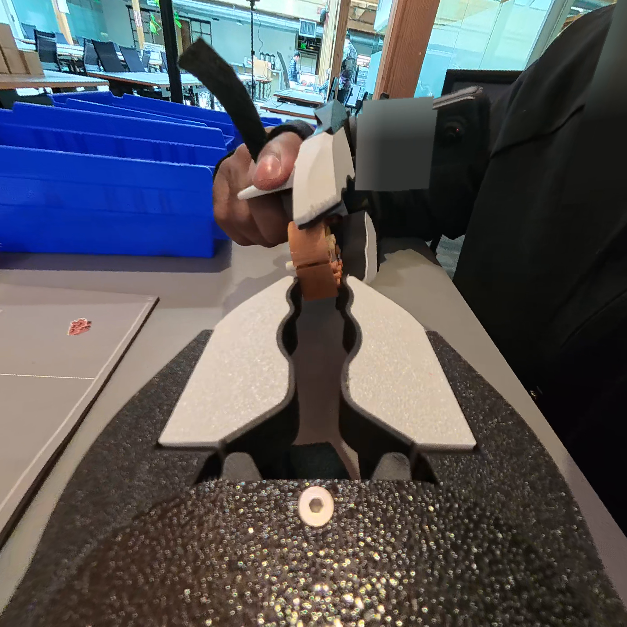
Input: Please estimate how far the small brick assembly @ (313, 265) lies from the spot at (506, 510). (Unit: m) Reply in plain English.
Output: Somewhere around 0.098 metres.
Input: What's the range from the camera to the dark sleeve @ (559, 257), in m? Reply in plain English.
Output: I'd say 0.243 metres.
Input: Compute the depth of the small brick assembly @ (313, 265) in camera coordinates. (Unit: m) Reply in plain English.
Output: Close to 0.125 metres.
